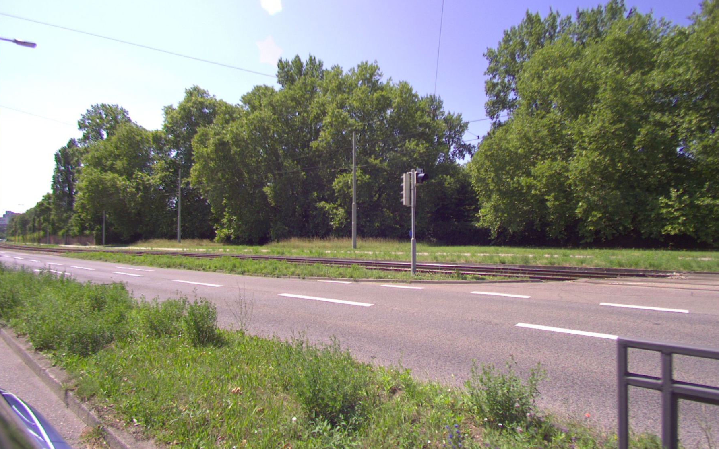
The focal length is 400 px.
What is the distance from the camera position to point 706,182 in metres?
31.4

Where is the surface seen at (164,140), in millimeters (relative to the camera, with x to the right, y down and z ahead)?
(-31736, -13360, 65207)

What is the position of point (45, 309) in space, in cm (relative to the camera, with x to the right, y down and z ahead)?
(-519, 136, 660)

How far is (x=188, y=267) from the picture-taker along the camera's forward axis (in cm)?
2108

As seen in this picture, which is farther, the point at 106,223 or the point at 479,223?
the point at 106,223

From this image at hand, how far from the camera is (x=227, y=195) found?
48.2 metres

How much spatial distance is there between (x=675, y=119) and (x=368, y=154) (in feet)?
96.4

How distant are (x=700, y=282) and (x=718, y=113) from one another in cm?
2640

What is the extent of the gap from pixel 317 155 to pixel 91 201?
3790 cm

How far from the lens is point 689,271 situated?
48.3ft

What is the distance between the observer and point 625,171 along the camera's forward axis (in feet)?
103

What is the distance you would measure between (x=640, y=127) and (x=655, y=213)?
6881 millimetres

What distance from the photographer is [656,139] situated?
31249mm

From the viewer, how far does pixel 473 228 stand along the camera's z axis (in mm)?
49685

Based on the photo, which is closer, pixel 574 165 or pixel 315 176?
pixel 574 165

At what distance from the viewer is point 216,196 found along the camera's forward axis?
156 ft

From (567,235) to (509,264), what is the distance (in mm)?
29842

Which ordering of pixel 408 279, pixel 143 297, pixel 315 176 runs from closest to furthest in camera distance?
pixel 143 297 → pixel 408 279 → pixel 315 176

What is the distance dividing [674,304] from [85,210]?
7609 centimetres

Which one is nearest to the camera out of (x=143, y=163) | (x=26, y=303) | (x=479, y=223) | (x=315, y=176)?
(x=26, y=303)

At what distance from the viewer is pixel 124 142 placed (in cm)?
6334

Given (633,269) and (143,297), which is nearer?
(143,297)

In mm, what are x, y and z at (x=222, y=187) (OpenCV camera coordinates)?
(-16252, -4221, 47342)
